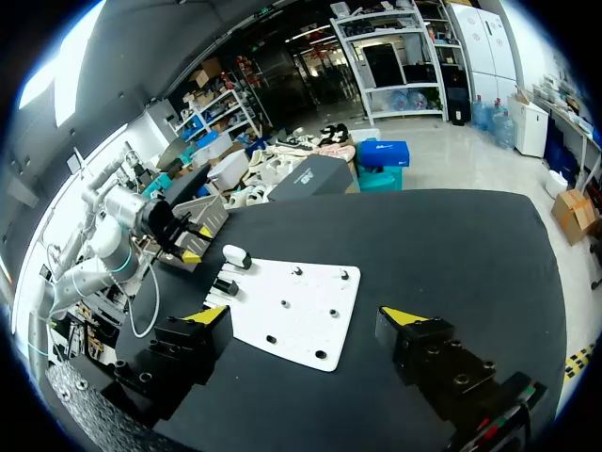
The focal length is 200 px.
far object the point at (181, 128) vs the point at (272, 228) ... point at (181, 128)
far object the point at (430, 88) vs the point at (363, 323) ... point at (430, 88)
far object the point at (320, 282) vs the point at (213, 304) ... point at (213, 304)
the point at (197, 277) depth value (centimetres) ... 45.4
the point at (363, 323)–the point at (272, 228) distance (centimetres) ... 29.8
